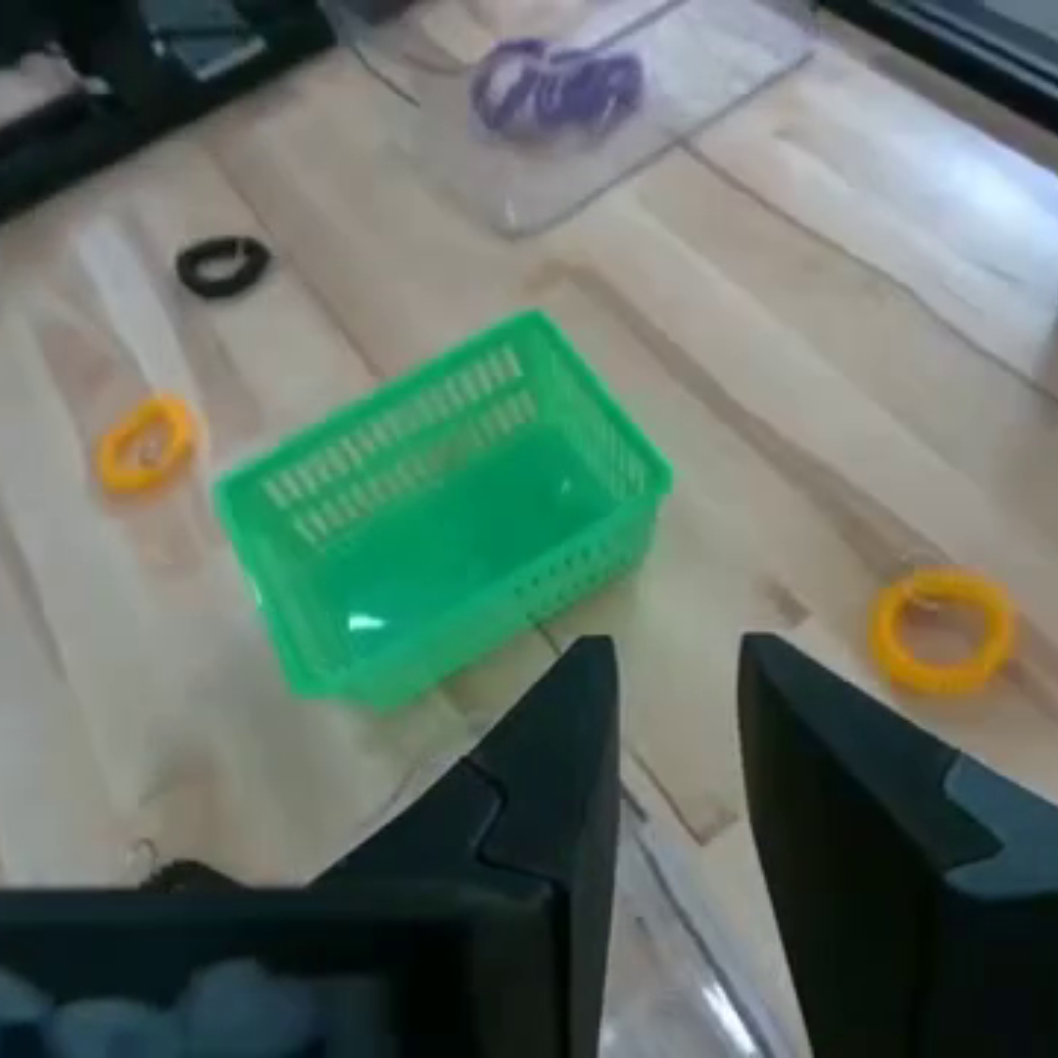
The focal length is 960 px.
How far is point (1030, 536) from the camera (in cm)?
36.9
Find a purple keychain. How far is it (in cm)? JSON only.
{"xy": [571, 89], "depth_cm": 54.5}
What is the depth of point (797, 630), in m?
0.37
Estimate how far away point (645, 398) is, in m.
0.44
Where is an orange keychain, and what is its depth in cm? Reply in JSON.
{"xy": [133, 468], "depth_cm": 46.3}
